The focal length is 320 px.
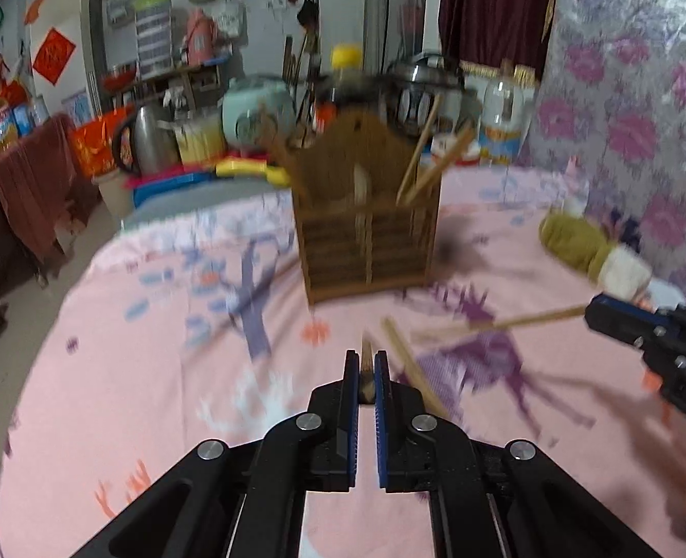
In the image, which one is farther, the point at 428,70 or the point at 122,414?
the point at 428,70

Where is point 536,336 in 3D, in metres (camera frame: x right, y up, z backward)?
(0.203, -0.061, -0.285)

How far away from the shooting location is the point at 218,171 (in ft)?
2.273

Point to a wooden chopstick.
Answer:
(365, 350)

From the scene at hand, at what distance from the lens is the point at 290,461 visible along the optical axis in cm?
6.2

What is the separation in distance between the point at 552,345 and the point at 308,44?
229.3cm

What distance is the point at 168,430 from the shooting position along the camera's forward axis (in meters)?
0.223

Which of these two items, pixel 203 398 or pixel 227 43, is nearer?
pixel 203 398

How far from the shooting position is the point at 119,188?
1452mm

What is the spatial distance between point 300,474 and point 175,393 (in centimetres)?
25.0

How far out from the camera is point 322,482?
0.065 meters

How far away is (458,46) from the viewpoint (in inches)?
31.69

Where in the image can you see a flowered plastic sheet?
[674, 101]

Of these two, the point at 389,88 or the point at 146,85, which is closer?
the point at 389,88

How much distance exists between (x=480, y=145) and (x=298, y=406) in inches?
28.81

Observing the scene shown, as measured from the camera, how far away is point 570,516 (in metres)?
0.038

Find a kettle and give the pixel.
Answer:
[144, 139]

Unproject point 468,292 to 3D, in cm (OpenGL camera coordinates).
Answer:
(14.5, -1.6, -34.7)

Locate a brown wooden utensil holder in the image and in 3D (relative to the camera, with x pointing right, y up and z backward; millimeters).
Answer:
[368, 234], at (25, 43, -309)

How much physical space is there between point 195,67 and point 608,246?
6.808ft

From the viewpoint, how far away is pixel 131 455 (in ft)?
0.649
